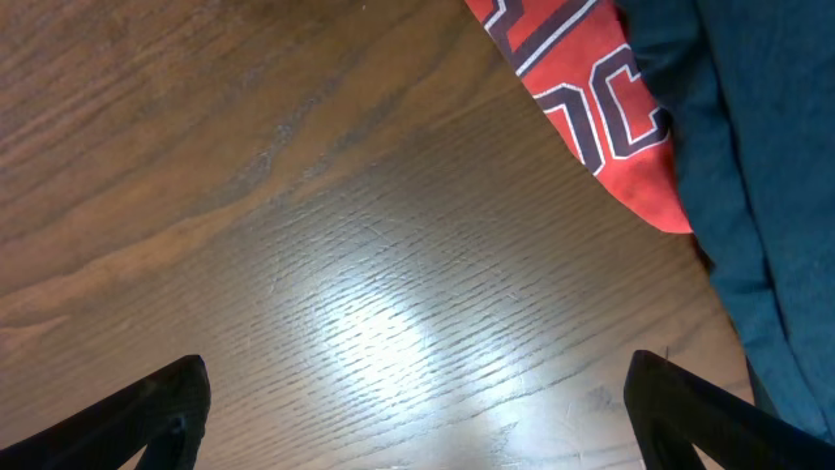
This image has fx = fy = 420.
Aiming the end effector at the navy garment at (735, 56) requires, in the camera image, a move up.
The horizontal offset in the image from the tool tip to the red T-shirt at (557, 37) is 60 mm right.
According to the wrist camera, the red T-shirt sits relative to the claw's center line at 73 mm up.
For alignment with the navy garment, the direction of travel is right.
